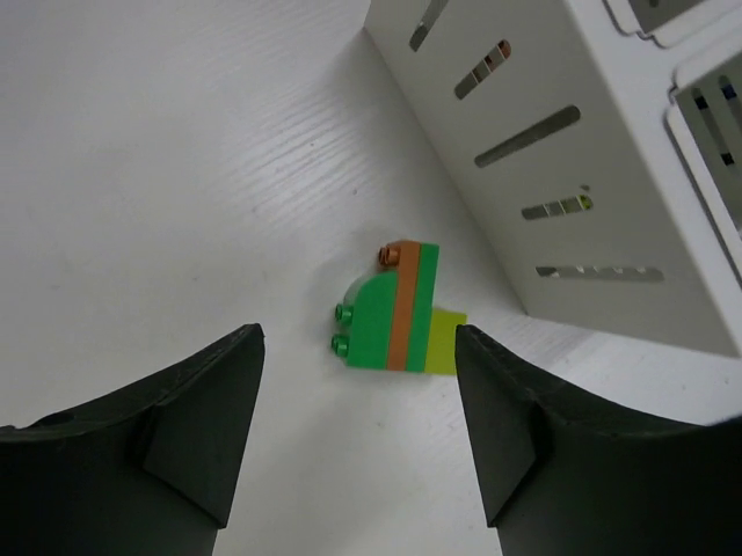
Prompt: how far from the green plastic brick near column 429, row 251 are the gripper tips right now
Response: 8.5 cm

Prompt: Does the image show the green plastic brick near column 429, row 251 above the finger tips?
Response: yes

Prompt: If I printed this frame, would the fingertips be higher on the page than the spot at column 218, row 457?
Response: yes

